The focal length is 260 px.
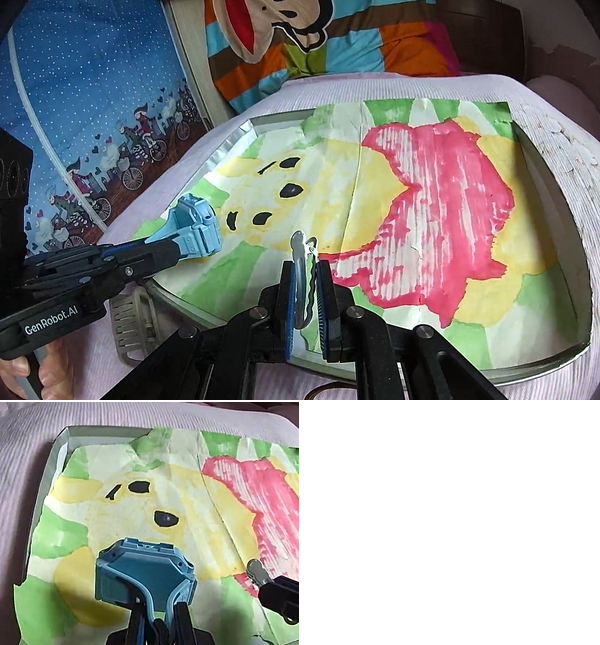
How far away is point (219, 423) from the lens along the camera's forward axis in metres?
0.364

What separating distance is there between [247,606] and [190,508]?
108 mm

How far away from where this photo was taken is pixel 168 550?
14.0cm

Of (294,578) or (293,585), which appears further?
(294,578)

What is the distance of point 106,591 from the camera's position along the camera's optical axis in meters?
0.130

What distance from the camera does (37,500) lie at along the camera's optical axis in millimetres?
175

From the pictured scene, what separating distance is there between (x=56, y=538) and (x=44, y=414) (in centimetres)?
20.3

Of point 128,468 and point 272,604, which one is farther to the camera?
point 128,468

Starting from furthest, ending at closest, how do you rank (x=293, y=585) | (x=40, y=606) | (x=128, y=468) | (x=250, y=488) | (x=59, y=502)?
(x=250, y=488), (x=128, y=468), (x=59, y=502), (x=293, y=585), (x=40, y=606)

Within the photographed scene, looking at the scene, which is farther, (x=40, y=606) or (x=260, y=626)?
(x=260, y=626)

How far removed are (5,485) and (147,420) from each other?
8.00 inches

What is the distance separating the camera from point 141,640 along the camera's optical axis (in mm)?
92

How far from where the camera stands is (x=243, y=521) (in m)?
0.253

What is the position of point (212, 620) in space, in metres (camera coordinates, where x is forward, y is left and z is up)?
(0.170, -0.046, -0.070)

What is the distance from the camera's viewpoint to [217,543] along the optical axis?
22.4cm

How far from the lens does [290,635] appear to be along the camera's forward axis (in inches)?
6.56

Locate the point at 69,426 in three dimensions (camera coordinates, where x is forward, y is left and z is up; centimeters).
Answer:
(25.4, 8.7, 10.7)

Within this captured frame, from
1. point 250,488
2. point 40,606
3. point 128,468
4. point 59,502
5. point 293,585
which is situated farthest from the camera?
point 250,488

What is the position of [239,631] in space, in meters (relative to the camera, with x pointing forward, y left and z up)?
(0.167, -0.066, -0.078)

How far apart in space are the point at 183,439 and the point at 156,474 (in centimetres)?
5.9

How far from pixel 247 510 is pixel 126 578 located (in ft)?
0.616

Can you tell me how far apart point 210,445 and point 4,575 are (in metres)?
0.261

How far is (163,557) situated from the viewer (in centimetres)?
13.6
